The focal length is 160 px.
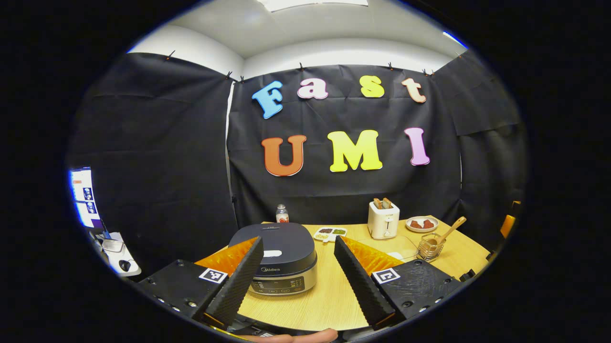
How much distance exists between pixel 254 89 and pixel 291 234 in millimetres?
1258

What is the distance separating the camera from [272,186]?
99.1 cm

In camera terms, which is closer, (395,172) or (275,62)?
(395,172)

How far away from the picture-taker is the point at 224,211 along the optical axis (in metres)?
0.98

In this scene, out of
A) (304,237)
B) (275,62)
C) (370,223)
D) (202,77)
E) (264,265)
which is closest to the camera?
(264,265)

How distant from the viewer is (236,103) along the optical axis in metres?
1.04

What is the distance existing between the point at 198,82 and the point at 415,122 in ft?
5.29

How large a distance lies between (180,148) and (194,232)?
636 millimetres

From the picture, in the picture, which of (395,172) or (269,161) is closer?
(395,172)

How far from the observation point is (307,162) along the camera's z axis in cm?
96.1

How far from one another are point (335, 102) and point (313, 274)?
106.7cm

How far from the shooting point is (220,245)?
35.53 inches

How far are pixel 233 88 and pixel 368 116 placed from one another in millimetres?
1164

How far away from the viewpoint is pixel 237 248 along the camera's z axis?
0.10 meters

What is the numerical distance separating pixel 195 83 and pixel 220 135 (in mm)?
549

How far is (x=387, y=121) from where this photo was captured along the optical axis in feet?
2.83

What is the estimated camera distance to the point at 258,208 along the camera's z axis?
102.2cm

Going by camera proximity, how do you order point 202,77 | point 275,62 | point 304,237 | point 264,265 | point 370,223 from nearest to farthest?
point 264,265
point 304,237
point 370,223
point 202,77
point 275,62

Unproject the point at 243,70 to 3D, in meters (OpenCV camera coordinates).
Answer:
(-0.650, -1.257, 1.189)

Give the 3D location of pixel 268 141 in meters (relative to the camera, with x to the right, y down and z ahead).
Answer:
(-0.241, -0.247, 1.009)

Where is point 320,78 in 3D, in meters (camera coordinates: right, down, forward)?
(0.128, -0.828, 0.967)

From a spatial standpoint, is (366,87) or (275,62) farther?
(275,62)

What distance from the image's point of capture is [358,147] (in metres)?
0.91
